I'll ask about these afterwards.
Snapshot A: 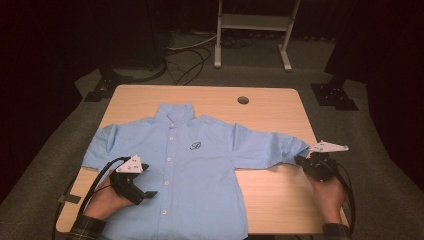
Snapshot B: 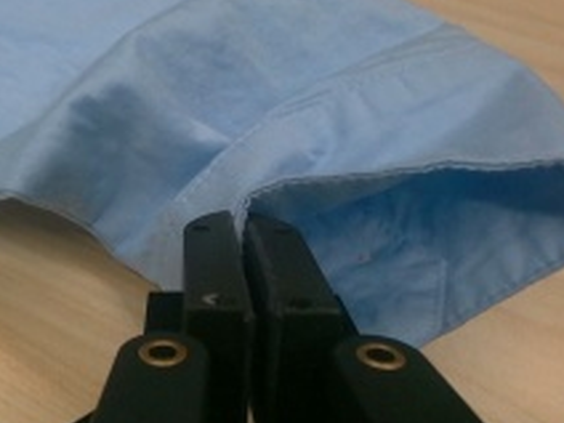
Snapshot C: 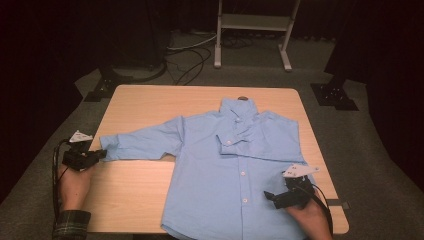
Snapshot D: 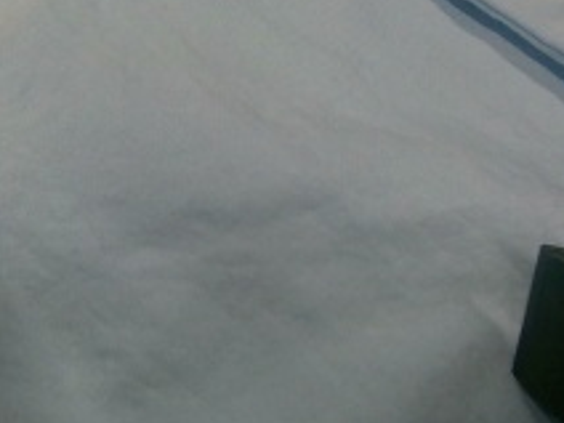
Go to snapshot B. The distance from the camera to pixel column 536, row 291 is 17.0 cm.
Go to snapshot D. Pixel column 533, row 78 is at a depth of 13.1 cm.
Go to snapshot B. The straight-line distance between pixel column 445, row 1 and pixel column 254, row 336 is 18.8 cm.
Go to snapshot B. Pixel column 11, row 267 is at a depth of 13.7 cm.
